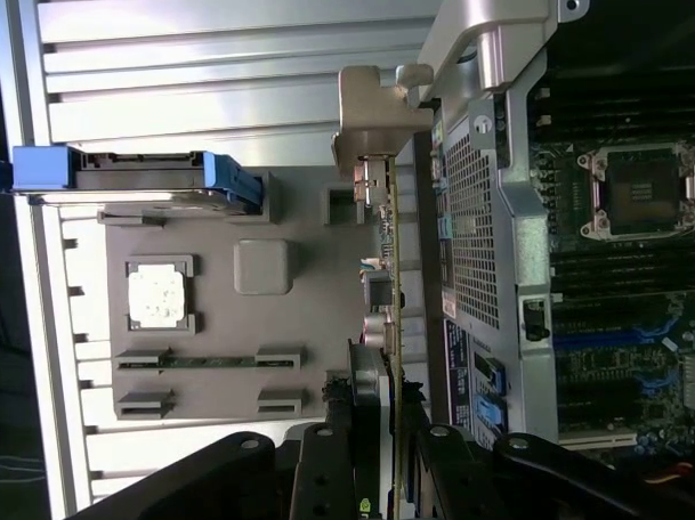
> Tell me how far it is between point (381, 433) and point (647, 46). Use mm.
319 millimeters
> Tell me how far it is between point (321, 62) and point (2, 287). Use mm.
1286 millimeters
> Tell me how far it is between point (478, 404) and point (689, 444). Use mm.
247 millimeters
